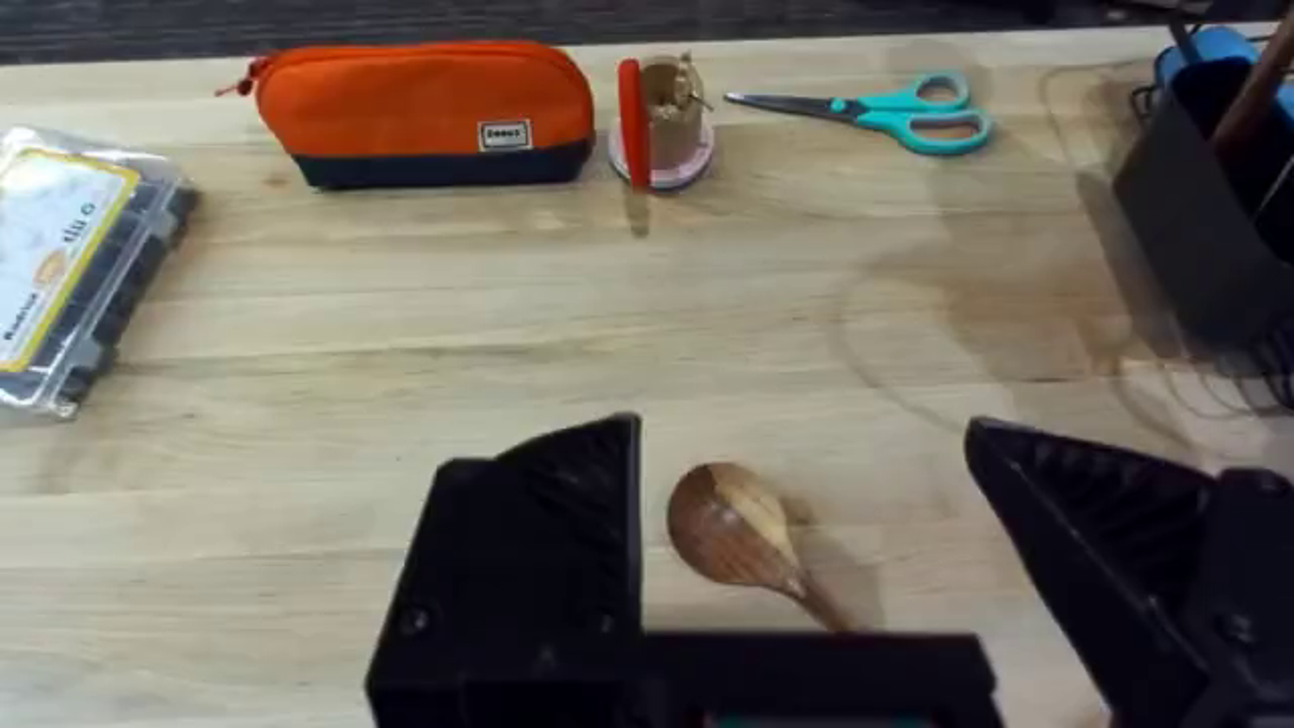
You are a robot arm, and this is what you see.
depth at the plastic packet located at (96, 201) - 51.3 centimeters
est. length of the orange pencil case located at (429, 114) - 22.8 centimeters
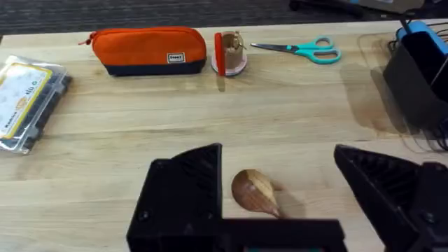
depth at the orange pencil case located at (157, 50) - 52.0 centimeters
